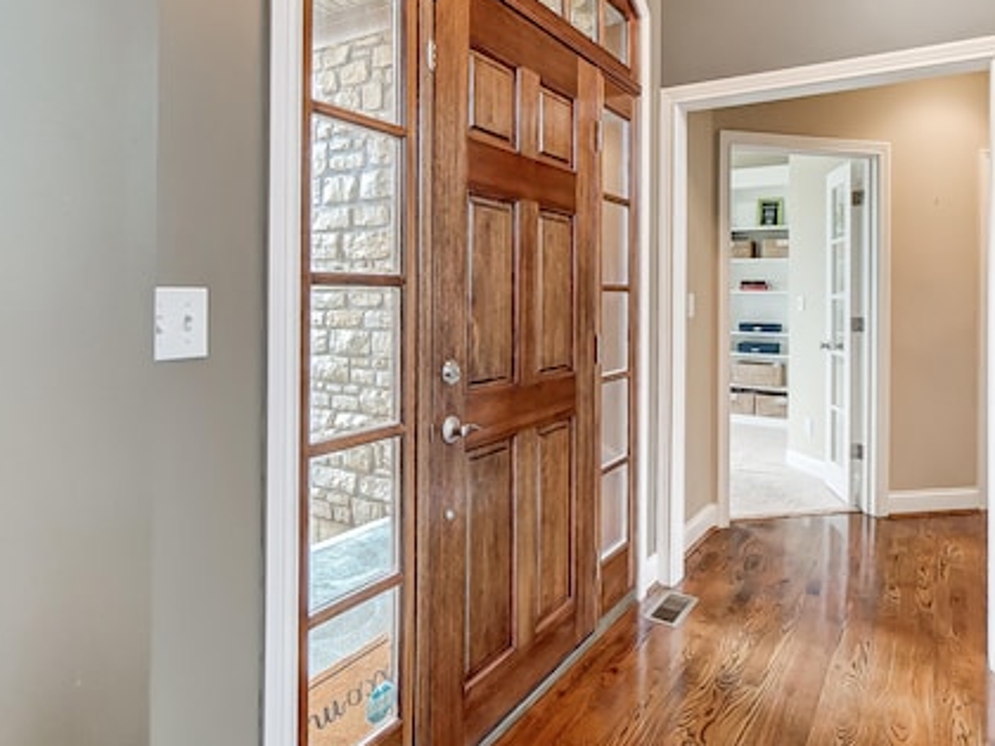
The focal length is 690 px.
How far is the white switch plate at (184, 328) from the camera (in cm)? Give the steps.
Edge pixels: (180, 286), (180, 361)
Actual size ≈ 12.7 cm
Apparent size = 361 - 286 = 75 px
Depth = focal length × actual size / apparent size = 690 × 12.7 / 75 = 116.8 cm
